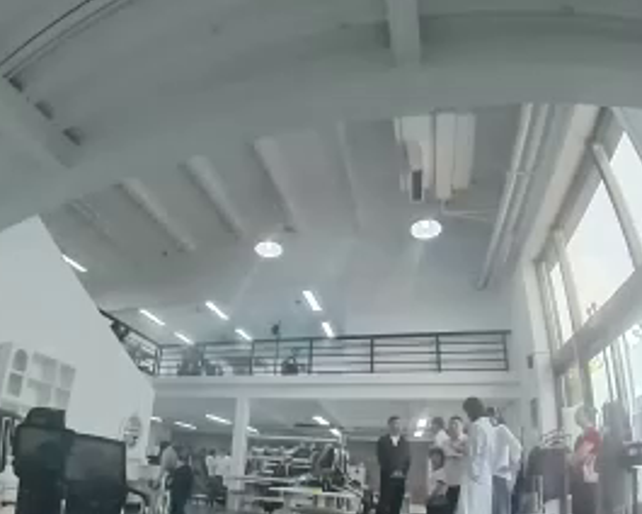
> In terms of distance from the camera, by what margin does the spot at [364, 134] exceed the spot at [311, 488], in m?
around 3.48 meters
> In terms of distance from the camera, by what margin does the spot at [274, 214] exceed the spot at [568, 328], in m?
around 2.51 meters
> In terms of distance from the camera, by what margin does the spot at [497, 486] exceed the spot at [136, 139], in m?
around 1.35 meters
